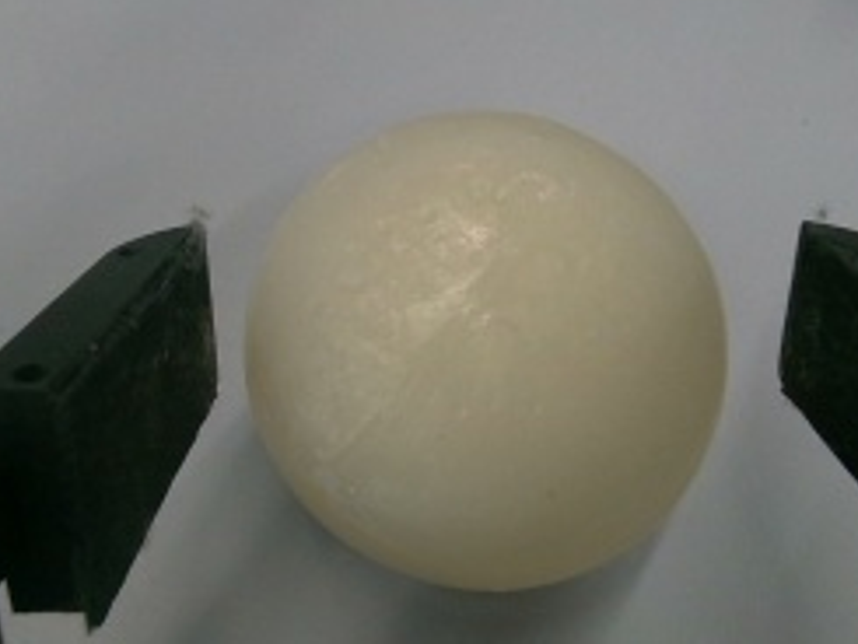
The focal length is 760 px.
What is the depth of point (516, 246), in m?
0.100
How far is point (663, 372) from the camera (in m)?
0.097
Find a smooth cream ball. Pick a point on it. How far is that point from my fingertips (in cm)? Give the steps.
Where the fingertips would meet: at (485, 274), depth ≈ 11.4 cm
Smooth cream ball: at (485, 334), depth ≈ 9.5 cm
Ahead = object depth − fingertip depth = 9.5 − 11.4 = -1.9 cm
Right of the fingertips ≈ -0.2 cm
Down from the fingertips ≈ 0.6 cm
Distance = √(ahead² + right² + down²) = √((-1.9)² + (-0.2)² + 0.6²) = 2.0 cm
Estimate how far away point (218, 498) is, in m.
0.121
